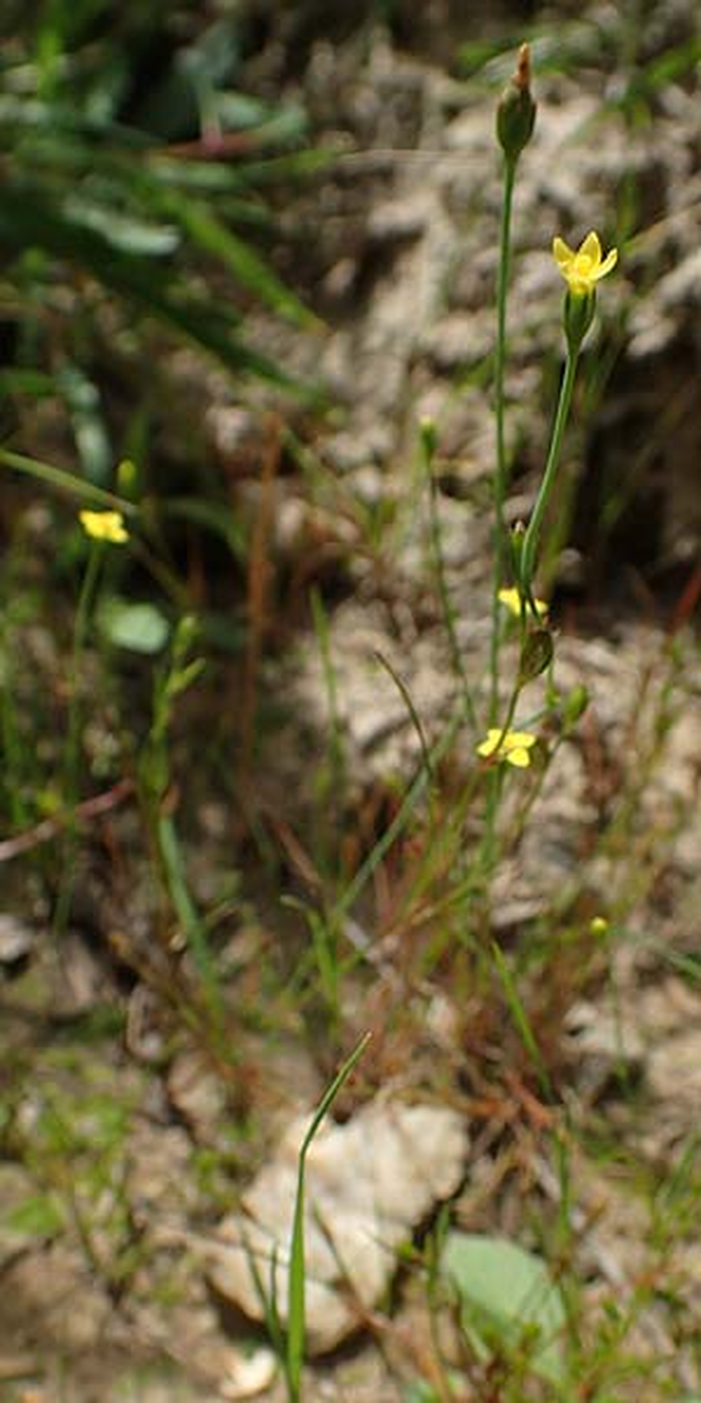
width (the broad green leaf @ (508, 1298)) ... 12 mm
width (the flower bud @ (517, 111)) ... 3 mm
line length the pale rock @ (342, 1212) to the thin flowering stem @ (498, 438) ... 102 mm
longest extent of the flower bud @ (517, 111) ... 11 mm
nearest to cam (the pale rock|the flower bud @ (517, 111)) ... the flower bud
approx. length of the pale rock ... 36 mm
